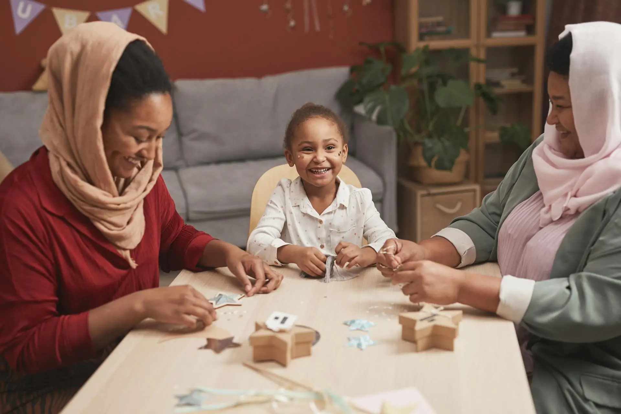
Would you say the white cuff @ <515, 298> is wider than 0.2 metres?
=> No
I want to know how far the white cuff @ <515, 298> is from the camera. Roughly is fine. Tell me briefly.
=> The white cuff @ <515, 298> lies at roughly 1.6 metres from the camera.
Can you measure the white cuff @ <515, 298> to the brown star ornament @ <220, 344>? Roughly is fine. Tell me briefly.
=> The straight-line distance between the white cuff @ <515, 298> and the brown star ornament @ <220, 344> is 0.5 metres.
